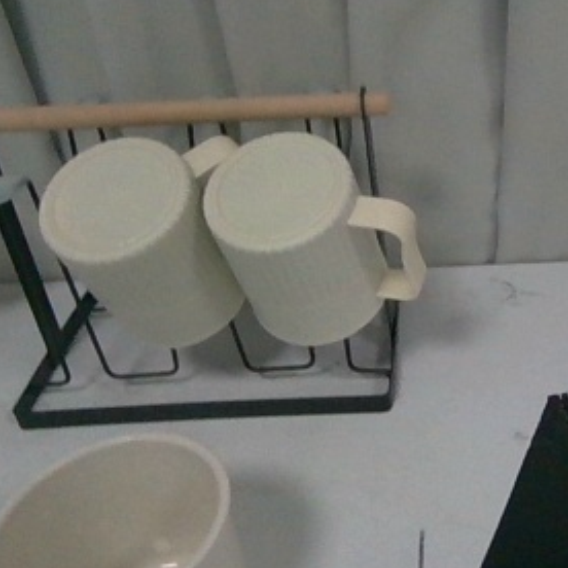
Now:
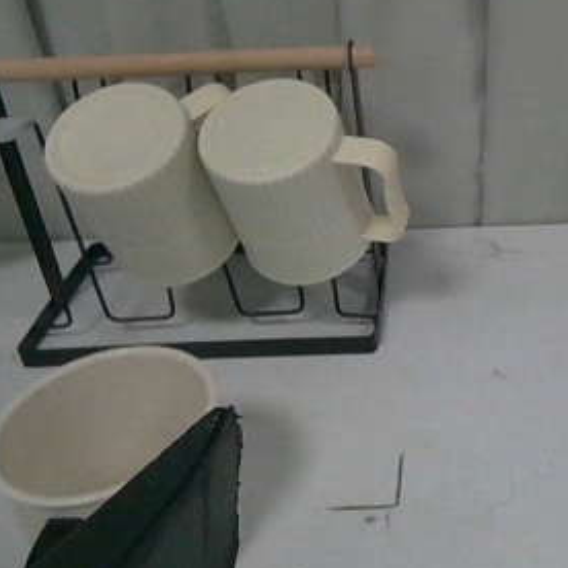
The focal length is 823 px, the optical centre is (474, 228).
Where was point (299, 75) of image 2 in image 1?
[308, 125]
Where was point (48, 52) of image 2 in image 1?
[41, 93]
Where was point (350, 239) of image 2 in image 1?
[364, 299]
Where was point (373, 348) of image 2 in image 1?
[388, 406]
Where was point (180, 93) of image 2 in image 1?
[182, 147]
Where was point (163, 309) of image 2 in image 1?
[166, 366]
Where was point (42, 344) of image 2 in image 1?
[38, 404]
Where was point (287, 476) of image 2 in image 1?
[301, 556]
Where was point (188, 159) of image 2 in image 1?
[192, 221]
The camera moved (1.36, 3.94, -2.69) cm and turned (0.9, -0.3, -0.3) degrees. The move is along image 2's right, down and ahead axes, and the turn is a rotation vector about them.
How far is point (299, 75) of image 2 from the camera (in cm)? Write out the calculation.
Match in image 1: (308, 125)
Lens distortion: small
Without the rotation = (308, 125) rotated by (-0.9, 0.3, 0.3) degrees = (313, 137)
Disparity in y = 137 - 75 = 62 px
Pixels from centre = 137 - 228 = -91 px
Depth = (focal length * move down - pixels from centre * move ahead) / disparity = (823 * 3.94 - (-91) * (-2.69)) / 62 = (3242.62 - 244.79) / 62 = 2997.83 / 62 = 48.4 cm
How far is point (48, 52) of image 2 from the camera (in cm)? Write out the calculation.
Match in image 1: (41, 93)
Lens distortion: small
Without the rotation = (41, 93) rotated by (-0.9, 0.3, 0.3) degrees = (48, 104)
Disparity in y = 104 - 52 = 52 px
Pixels from centre = 104 - 228 = -124 px
Depth = (focal length * move down - pixels from centre * move ahead) / disparity = (823 * 3.94 - (-124) * (-2.69)) / 52 = (3242.62 - 333.56) / 52 = 2909.06 / 52 = 55.9 cm
